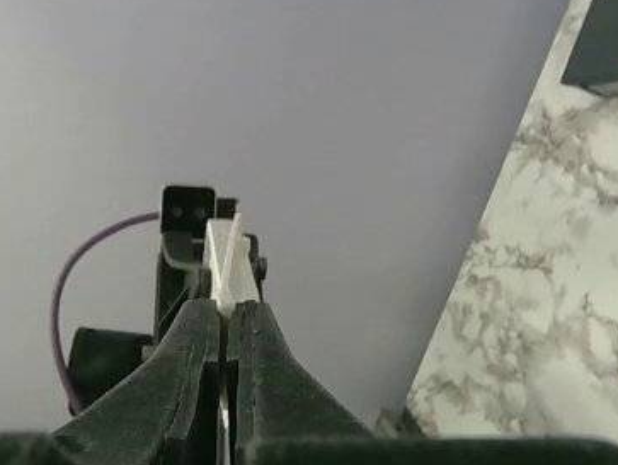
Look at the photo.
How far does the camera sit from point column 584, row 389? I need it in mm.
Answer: about 537 mm
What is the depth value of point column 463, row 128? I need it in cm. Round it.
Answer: about 84 cm
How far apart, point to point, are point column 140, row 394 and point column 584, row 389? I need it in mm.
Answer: about 516 mm
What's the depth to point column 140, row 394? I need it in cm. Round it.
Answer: about 9 cm
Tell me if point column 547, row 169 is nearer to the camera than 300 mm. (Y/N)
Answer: N
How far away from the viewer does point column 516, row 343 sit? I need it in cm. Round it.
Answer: about 65 cm
